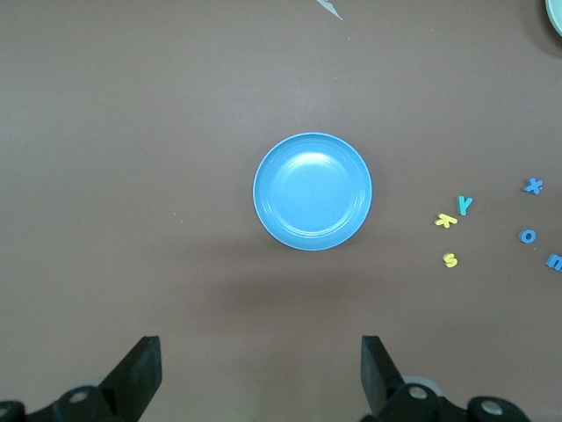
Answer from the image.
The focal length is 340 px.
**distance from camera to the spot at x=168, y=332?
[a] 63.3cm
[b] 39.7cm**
a

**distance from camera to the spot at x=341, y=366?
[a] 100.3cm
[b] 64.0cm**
b

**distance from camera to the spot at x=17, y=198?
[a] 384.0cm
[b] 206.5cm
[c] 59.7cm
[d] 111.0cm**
c

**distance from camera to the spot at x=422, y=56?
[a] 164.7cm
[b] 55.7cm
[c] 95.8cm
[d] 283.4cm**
b

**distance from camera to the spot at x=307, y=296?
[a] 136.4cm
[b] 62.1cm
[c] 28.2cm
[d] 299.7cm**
b

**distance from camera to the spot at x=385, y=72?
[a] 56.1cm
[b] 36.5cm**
a

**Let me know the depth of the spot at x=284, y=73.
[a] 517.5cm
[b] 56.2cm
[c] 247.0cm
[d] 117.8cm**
b

